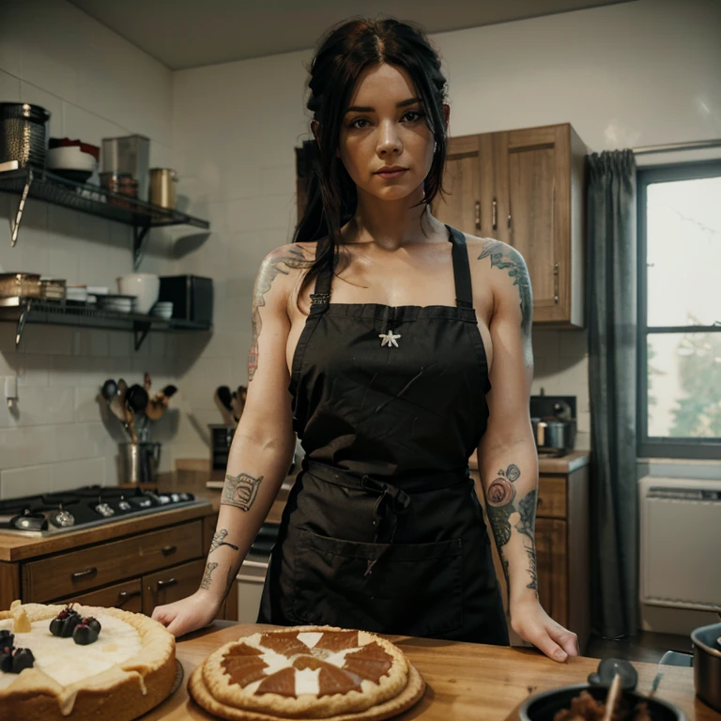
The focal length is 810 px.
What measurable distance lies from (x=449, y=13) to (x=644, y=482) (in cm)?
236

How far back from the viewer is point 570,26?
3795mm

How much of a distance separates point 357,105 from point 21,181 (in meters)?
2.14

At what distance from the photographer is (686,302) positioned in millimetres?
3859

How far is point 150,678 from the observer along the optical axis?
2.93 ft

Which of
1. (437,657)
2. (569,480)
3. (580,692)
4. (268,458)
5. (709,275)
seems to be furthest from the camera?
(709,275)

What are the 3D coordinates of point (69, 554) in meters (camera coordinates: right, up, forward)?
(-0.92, -0.61, 2.56)

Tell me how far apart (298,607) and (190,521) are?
1860 millimetres

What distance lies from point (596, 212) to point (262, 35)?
1869mm

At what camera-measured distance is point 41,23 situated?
11.3ft

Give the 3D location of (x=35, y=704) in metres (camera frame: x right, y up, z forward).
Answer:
(-0.34, -0.35, 0.83)

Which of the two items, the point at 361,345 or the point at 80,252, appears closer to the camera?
the point at 361,345

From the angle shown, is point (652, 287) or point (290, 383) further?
point (652, 287)

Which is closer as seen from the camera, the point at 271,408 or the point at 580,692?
the point at 580,692

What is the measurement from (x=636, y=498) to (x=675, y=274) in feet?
3.58

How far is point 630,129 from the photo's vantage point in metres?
3.73

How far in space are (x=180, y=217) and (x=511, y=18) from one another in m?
1.84

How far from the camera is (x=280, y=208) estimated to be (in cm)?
421

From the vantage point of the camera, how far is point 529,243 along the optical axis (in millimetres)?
3527

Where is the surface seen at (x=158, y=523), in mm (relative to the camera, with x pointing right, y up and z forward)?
(-732, -589, 2932)

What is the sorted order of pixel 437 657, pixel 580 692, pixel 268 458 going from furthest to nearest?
1. pixel 268 458
2. pixel 437 657
3. pixel 580 692

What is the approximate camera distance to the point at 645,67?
12.1ft

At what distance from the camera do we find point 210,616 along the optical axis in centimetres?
120
